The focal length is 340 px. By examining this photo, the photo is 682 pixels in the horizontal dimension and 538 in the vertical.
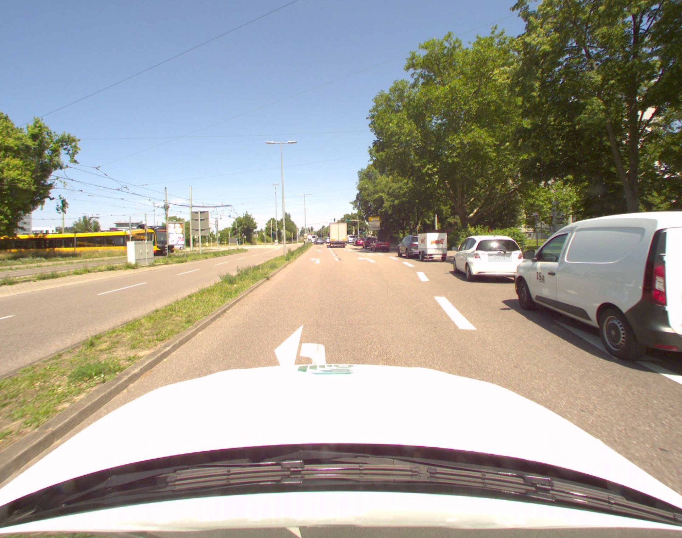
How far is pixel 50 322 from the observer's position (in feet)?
22.1

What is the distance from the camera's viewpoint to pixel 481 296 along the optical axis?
8795mm

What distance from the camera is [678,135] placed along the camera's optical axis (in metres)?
15.8

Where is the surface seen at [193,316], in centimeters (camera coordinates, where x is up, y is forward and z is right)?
(-86, 633, -274)

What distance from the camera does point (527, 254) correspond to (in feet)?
22.1

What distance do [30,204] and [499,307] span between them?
4215cm

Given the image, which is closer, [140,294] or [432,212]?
[140,294]

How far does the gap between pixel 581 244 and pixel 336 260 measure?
18.4m

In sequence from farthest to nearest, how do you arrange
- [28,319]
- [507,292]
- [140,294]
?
[140,294] → [507,292] → [28,319]

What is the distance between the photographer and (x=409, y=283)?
36.5 feet

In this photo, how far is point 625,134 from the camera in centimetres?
1650

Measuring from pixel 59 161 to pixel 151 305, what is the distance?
37.6 m

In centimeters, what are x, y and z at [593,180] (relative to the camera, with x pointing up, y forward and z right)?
(420, 1676, 1196)

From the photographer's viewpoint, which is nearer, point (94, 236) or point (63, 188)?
point (63, 188)

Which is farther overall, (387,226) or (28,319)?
(387,226)

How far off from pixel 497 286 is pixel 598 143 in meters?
12.5

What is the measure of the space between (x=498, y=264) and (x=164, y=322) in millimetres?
9471

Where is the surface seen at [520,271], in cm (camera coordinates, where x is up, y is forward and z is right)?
(-2, 737, 366)

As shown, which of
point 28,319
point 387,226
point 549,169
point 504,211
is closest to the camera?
point 28,319

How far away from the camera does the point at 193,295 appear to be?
28.9ft

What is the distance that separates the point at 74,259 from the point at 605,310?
39852 millimetres

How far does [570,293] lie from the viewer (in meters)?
5.48

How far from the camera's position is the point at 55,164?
32066mm
